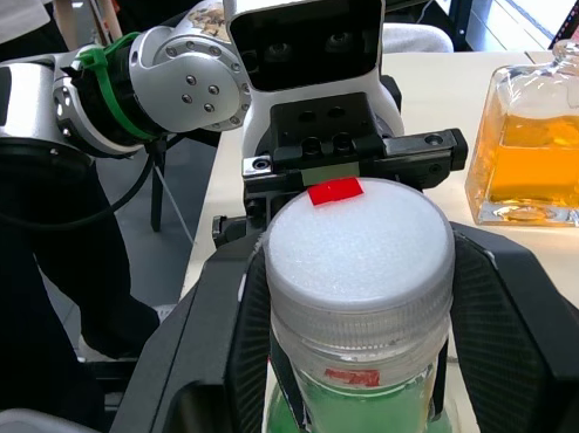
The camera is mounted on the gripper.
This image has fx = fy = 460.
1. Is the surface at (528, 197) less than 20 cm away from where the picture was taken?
no
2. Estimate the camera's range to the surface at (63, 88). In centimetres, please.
Roughly 26 cm.
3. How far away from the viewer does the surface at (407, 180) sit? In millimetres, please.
The surface at (407, 180) sits about 146 mm away.
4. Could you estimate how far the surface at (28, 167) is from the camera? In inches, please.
11 in from the camera.
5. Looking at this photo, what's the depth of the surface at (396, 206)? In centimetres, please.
That's 9 cm.
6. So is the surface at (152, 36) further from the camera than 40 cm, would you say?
no
